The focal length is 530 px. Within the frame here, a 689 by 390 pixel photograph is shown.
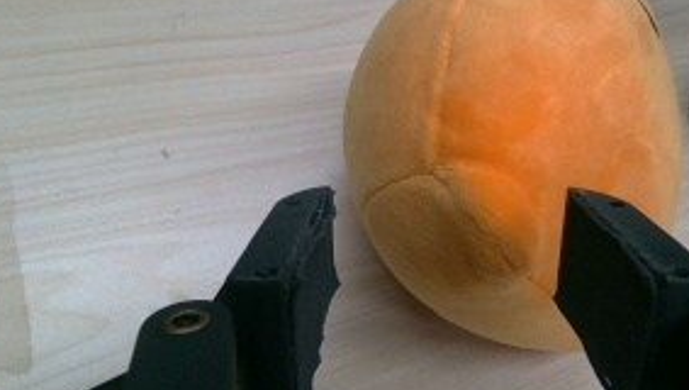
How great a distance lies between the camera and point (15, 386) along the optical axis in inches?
6.99

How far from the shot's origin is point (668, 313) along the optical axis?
0.067 meters

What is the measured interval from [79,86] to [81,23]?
0.041 metres

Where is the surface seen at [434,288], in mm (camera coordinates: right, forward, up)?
(25, 144, -26)

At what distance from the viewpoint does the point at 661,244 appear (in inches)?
2.98

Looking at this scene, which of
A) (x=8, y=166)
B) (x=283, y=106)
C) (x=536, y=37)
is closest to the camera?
(x=536, y=37)

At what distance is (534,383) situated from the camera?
0.639 feet

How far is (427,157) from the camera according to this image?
0.427ft

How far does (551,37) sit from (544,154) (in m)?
0.031

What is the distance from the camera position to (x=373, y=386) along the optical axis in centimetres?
18.9

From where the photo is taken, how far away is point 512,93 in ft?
0.415

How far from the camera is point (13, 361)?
18.1 centimetres

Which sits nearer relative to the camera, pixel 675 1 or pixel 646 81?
pixel 646 81

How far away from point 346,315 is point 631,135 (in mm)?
119

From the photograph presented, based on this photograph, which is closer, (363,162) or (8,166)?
(363,162)

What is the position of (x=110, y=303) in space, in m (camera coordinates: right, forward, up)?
(-0.081, 0.195, -0.038)

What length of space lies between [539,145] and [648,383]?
0.220 ft

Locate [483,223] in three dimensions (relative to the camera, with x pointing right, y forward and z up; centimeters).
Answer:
(3.3, 12.1, -0.7)

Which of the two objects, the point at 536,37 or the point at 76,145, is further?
the point at 76,145

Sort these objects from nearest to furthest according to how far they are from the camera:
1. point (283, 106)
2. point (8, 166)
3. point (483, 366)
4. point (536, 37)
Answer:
point (536, 37) < point (483, 366) < point (8, 166) < point (283, 106)

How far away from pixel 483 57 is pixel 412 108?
2.2cm

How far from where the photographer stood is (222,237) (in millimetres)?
214
